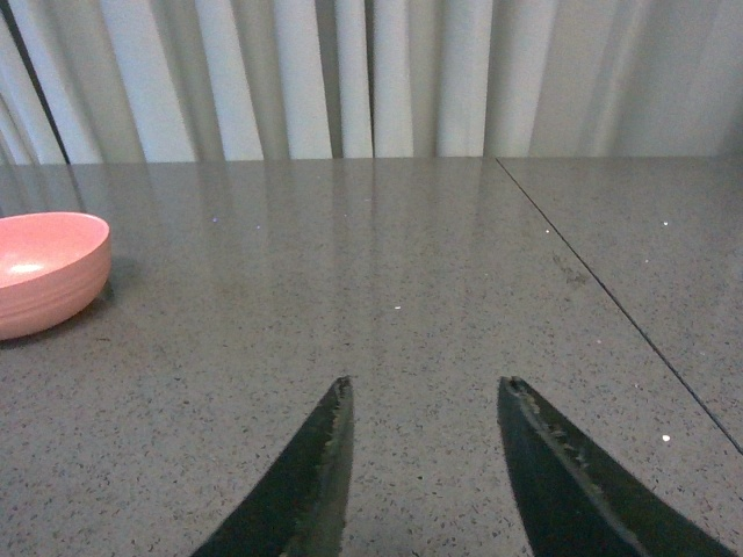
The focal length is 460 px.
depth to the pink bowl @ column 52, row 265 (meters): 0.381
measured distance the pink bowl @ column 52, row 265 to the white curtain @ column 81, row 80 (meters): 0.449
